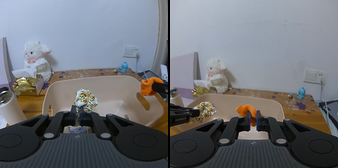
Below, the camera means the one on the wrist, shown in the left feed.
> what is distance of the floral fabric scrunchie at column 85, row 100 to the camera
The photo places the floral fabric scrunchie at column 85, row 100 at a depth of 145 mm.
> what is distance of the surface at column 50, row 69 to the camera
The photo places the surface at column 50, row 69 at a depth of 507 mm.
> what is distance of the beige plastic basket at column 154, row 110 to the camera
The photo places the beige plastic basket at column 154, row 110 at a depth of 205 mm.
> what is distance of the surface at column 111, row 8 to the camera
The photo places the surface at column 111, row 8 at a depth of 425 mm.
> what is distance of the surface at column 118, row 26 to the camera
The photo places the surface at column 118, row 26 at a depth of 495 mm.
